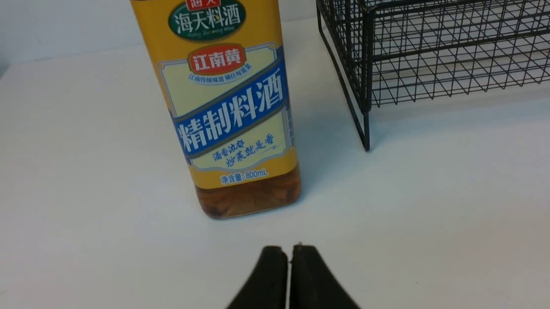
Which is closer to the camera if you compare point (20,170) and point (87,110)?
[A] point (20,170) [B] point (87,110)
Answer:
A
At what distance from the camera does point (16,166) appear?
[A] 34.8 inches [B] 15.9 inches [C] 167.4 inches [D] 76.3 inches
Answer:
B
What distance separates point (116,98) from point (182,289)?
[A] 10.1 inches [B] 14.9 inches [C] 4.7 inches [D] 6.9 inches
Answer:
A
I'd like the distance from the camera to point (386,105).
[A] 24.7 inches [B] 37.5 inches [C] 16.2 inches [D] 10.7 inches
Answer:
C
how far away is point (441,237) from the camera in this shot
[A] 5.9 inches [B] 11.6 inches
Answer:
B
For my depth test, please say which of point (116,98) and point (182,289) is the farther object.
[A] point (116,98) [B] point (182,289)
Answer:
A
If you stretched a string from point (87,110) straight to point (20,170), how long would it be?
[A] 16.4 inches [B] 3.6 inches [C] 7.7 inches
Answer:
B
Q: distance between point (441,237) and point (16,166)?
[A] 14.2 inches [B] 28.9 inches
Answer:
A
